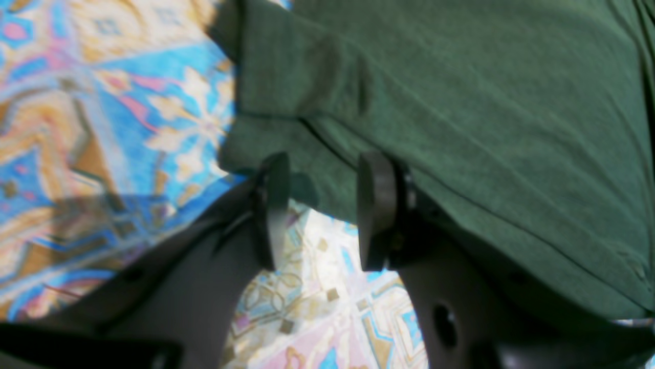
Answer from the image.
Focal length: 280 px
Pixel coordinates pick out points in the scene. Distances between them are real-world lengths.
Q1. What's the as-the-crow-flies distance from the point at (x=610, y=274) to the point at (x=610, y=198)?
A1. 7.9 centimetres.

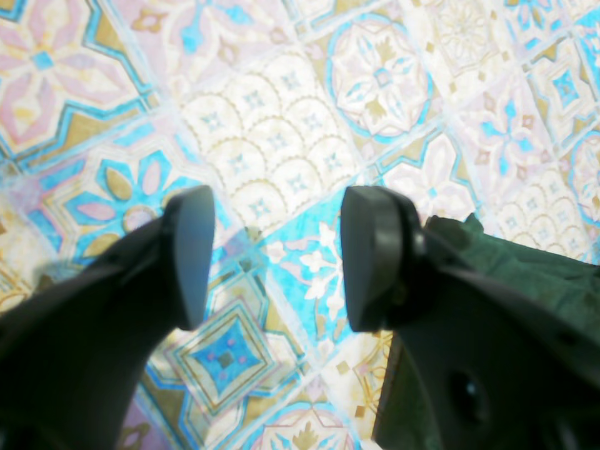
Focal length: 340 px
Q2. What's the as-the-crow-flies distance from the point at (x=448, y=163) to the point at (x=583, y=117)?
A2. 17.1 centimetres.

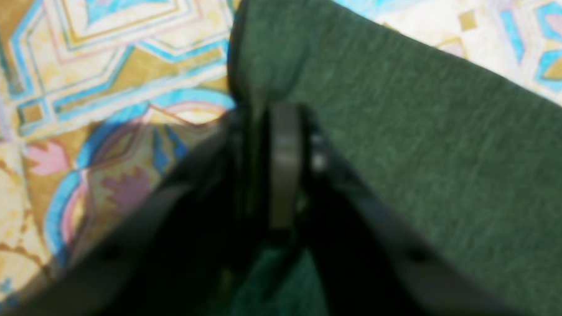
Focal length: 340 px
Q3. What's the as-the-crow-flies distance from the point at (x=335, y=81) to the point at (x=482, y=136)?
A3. 5.7 centimetres.

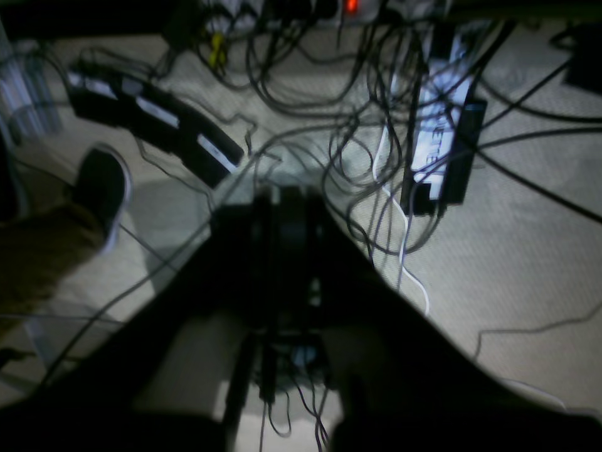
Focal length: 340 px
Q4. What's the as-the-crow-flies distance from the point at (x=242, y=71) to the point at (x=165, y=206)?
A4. 33.5 centimetres.

